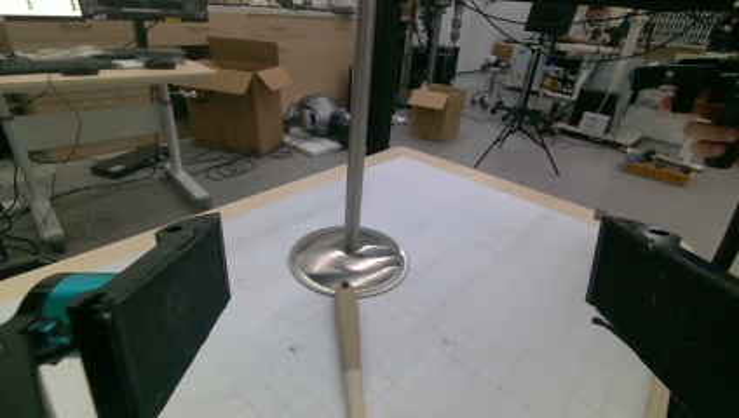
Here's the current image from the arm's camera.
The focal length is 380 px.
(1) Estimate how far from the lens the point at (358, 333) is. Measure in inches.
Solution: 14 in
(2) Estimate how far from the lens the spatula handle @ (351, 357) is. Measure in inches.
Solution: 13 in
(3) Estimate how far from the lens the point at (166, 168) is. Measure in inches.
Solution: 80 in
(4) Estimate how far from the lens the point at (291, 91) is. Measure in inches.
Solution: 122 in
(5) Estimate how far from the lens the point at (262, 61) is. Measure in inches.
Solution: 95 in
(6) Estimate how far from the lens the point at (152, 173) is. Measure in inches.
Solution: 83 in
